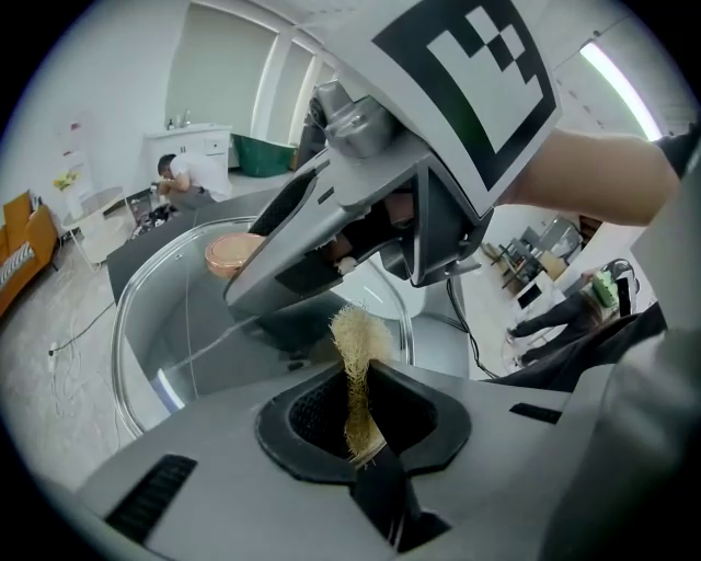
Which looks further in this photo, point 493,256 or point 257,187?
point 493,256

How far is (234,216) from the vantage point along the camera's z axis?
23.0 cm

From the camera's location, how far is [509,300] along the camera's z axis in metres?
2.45

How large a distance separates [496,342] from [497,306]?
883mm

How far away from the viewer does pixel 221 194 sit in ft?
3.54

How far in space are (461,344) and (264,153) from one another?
3147mm

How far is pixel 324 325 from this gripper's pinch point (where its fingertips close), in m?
0.06

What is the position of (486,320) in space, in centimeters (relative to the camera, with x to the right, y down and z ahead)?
(172.7, 54.7, 185.6)

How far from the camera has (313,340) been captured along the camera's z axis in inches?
5.66

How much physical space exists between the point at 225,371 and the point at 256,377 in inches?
1.01

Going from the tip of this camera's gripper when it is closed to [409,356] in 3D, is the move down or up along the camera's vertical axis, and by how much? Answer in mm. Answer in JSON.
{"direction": "down", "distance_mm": 28}

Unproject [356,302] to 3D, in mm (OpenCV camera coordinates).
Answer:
(0, 27, 192)

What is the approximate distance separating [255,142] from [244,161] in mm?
391

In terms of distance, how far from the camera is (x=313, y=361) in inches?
5.13

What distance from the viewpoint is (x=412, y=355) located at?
0.537 ft

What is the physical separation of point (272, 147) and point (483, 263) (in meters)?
4.76

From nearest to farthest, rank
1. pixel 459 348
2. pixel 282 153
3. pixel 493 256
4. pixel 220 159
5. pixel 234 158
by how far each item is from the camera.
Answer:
pixel 459 348 → pixel 220 159 → pixel 234 158 → pixel 282 153 → pixel 493 256

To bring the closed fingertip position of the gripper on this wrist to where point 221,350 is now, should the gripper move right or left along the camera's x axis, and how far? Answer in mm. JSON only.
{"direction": "left", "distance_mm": 117}

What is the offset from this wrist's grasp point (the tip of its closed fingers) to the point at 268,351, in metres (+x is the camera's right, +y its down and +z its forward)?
(-0.081, 0.006, 0.013)

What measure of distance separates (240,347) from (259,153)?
3.04 m

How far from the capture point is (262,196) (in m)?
0.30

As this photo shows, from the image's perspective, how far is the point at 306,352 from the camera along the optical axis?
134 millimetres

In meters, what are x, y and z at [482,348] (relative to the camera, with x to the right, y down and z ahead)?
(1.358, 0.754, 1.476)

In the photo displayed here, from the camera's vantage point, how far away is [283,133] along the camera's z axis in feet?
8.70

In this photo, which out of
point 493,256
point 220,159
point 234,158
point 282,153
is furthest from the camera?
point 493,256

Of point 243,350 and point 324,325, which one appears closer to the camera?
point 243,350
